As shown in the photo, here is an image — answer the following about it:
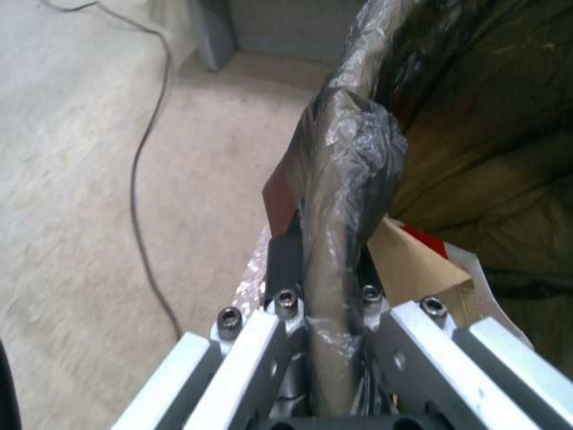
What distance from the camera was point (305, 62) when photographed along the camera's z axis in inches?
35.15

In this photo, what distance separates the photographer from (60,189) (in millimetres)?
716

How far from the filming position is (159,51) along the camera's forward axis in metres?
1.009

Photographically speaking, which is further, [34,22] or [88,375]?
[34,22]

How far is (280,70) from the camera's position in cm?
88.9

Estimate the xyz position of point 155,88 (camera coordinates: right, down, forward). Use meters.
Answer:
(-0.400, -0.297, 0.897)

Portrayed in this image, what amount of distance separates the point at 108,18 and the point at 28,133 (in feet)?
1.748

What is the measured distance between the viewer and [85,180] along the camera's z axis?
0.726 meters

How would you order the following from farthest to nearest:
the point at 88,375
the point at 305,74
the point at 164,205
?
1. the point at 305,74
2. the point at 164,205
3. the point at 88,375

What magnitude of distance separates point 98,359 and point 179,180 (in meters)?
0.327

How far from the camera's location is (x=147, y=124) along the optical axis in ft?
2.672

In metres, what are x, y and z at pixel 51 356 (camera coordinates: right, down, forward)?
(-0.415, 0.187, 0.514)

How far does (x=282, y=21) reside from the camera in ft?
2.757

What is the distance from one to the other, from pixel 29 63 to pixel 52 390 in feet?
3.286

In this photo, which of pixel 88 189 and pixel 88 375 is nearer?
pixel 88 375

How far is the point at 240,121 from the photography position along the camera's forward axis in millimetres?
787

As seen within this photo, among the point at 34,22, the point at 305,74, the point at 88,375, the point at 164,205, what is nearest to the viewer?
the point at 88,375

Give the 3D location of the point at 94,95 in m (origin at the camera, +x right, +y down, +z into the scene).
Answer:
(-0.598, -0.286, 0.909)

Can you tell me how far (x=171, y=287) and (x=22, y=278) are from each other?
1.069ft

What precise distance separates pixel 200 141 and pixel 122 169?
20.1cm

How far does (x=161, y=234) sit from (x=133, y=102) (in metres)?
0.425

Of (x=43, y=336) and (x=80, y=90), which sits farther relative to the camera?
(x=80, y=90)

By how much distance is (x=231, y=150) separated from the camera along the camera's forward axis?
73.5cm
